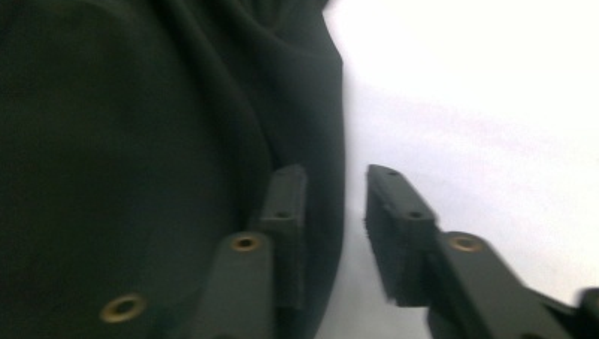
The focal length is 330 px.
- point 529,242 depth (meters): 0.119
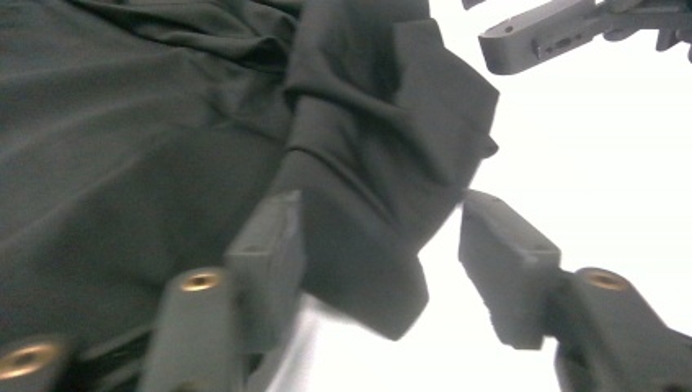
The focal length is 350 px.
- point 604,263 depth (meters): 0.152
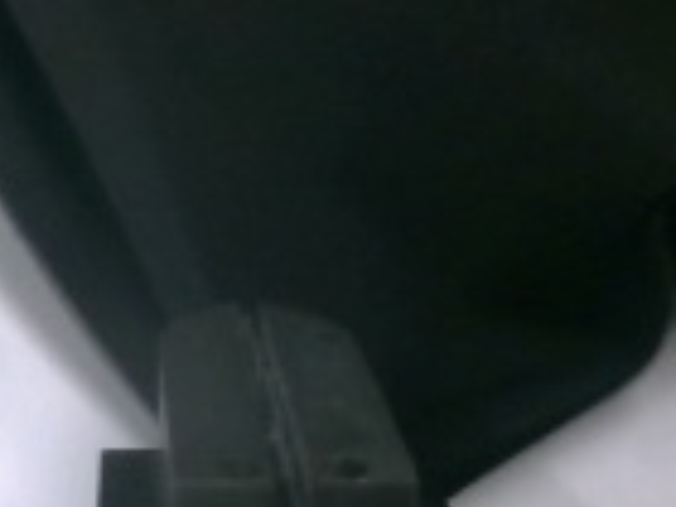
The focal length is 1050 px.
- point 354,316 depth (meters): 0.126
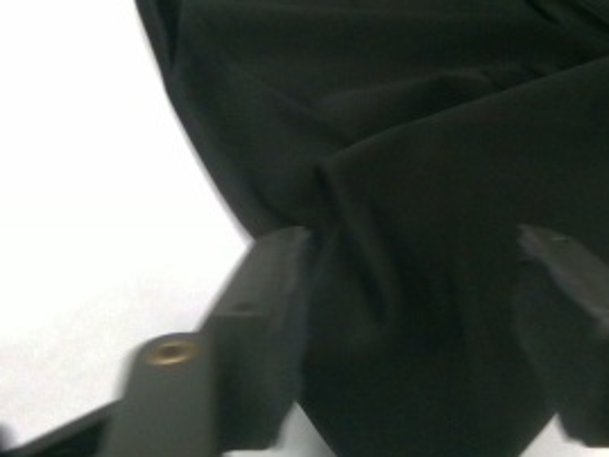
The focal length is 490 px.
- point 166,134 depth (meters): 0.169
